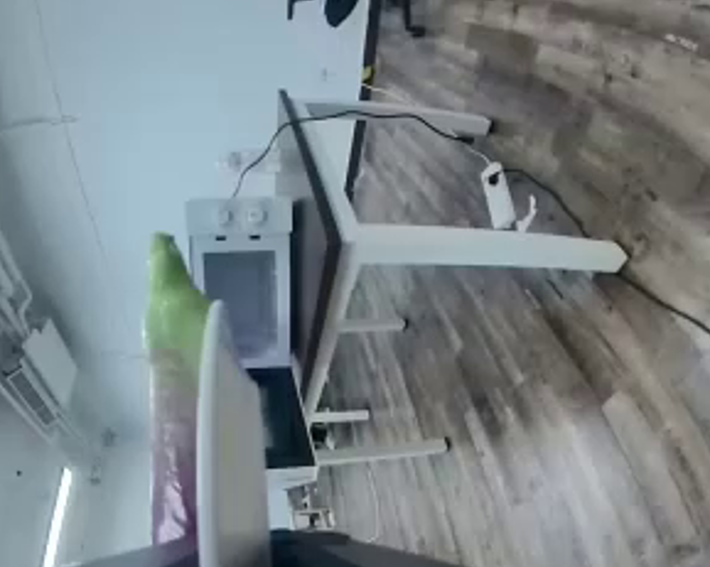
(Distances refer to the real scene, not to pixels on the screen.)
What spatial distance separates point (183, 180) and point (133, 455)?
12.846 feet

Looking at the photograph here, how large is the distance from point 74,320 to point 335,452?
10.557 feet

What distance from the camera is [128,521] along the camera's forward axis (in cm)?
345.2

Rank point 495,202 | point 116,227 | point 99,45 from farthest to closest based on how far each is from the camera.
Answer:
point 116,227 > point 99,45 > point 495,202

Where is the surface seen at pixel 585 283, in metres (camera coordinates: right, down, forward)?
(0.641, -0.015, 1.006)

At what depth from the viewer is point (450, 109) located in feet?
5.30

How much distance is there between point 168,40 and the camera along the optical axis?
1.96m

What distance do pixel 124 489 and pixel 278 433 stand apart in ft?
15.73

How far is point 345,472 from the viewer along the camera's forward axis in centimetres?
307.9

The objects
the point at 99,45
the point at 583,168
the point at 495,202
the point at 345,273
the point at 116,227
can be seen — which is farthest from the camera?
the point at 116,227

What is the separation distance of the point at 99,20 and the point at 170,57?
51.1cm

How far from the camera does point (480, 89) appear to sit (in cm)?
140.1

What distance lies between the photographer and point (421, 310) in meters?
1.93

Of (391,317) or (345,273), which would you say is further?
(391,317)

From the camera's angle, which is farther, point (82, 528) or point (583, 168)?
point (82, 528)

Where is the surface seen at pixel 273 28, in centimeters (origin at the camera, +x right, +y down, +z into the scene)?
(-42.4, -161.0, 211.0)

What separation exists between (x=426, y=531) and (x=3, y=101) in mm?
3799

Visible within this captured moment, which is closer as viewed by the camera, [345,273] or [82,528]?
[345,273]

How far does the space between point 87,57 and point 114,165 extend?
78.7 cm

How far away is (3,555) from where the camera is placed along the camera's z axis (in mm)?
1923

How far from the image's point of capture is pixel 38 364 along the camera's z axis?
2.52 meters

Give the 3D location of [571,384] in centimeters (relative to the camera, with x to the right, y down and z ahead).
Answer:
(63.6, 26.9, 102.9)

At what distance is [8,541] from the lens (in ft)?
6.72
